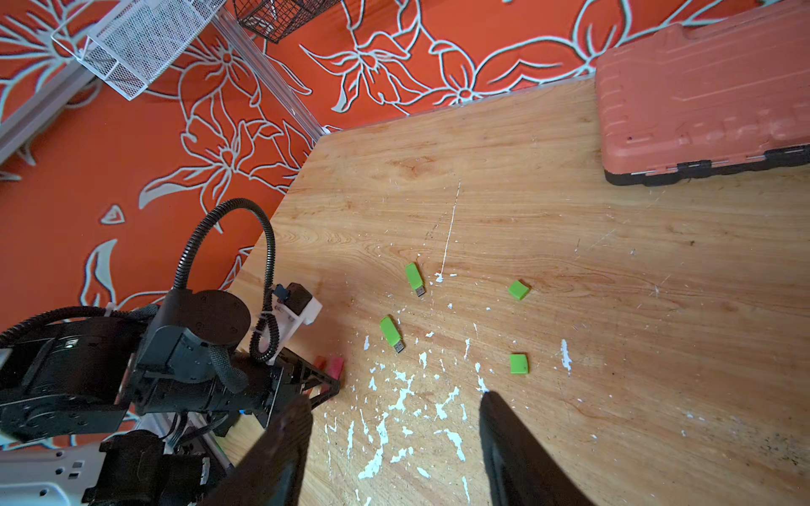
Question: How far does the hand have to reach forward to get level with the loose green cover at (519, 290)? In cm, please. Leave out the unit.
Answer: 21.9

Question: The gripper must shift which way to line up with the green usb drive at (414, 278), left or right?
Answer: right

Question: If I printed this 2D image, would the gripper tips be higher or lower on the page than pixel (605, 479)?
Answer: higher

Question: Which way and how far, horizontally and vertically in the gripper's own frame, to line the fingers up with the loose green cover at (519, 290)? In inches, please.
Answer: right 5.7, then down 4.2

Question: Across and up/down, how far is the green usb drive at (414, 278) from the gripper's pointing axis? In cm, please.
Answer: right 2.4, then down 14.0

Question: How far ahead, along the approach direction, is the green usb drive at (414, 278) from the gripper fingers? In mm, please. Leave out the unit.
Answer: 296

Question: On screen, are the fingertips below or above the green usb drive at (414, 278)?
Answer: below

